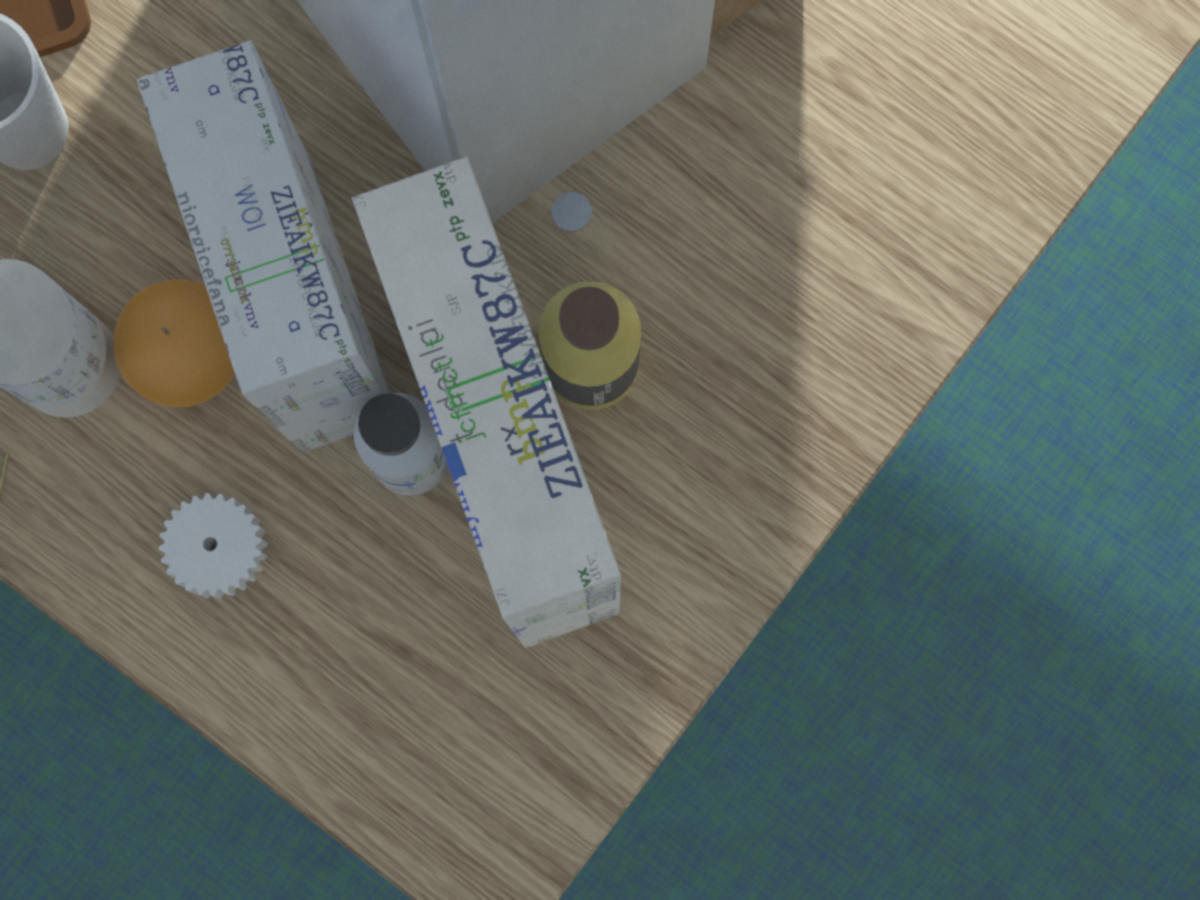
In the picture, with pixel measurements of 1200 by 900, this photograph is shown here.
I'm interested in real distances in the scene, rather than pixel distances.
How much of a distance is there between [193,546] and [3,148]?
235 millimetres

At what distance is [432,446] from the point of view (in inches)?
47.83

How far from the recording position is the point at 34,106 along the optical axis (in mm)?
1234

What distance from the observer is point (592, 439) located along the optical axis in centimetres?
131.0

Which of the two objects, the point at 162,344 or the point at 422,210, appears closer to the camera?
the point at 422,210

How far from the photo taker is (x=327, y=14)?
4.075ft

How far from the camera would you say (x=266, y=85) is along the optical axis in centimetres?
111.8

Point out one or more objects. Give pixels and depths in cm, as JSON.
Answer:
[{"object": "bottle", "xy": [590, 344], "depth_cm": 117.6}]

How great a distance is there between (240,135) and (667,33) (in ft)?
0.776

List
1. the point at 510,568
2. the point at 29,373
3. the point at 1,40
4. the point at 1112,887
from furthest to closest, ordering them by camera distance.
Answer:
the point at 1112,887 → the point at 1,40 → the point at 29,373 → the point at 510,568

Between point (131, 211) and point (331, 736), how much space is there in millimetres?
314

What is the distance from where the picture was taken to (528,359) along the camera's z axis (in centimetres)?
103.9

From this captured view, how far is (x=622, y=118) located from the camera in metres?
1.313

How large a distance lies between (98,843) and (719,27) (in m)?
0.936

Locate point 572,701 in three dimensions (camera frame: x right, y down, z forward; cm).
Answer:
(-1.5, 13.7, 129.2)

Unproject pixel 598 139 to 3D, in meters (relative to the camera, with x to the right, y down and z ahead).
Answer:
(-0.001, -0.173, 1.319)

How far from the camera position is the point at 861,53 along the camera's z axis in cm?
133.8
